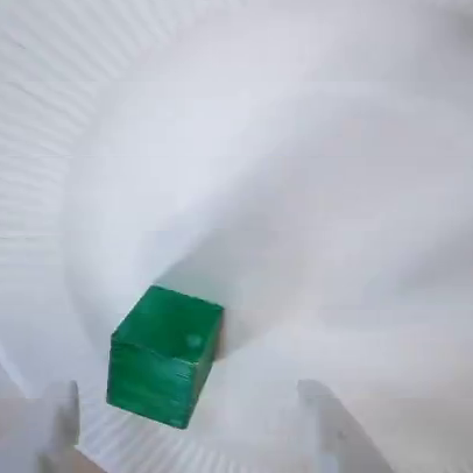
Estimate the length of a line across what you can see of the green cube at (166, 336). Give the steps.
Physical size ≈ 3.2 cm
Endpoints: (140, 415), (181, 292)
Size in pixels = sqrt((181 - 140)^2 + (415 - 292)^2) = 130 px
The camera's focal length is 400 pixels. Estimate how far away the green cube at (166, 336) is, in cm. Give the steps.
Distance from the camera = focal length * physical size / size in pixels = 400 * 3.2 / 130 = 9.8 cm
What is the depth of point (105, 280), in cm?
11.9
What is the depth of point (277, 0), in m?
0.083
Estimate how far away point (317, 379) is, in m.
0.121
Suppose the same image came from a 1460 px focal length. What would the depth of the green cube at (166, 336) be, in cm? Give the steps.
Distance from the camera = focal length * physical size / size in pixels = 1460 * 3.2 / 130 = 35.9 cm
